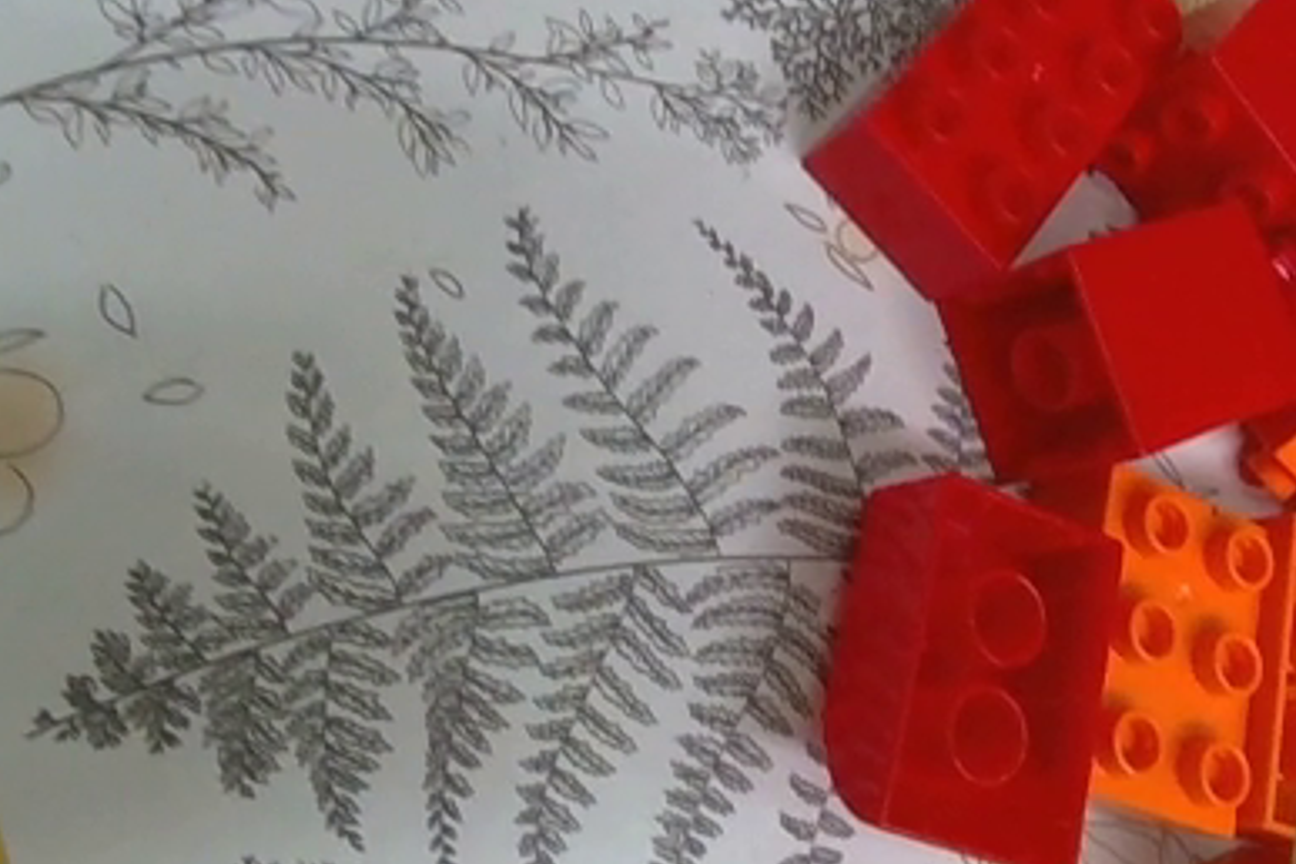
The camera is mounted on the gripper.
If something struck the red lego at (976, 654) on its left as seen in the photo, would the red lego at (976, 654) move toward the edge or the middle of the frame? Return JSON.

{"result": "the edge"}

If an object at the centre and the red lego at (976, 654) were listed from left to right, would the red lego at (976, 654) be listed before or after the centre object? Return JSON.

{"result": "after"}

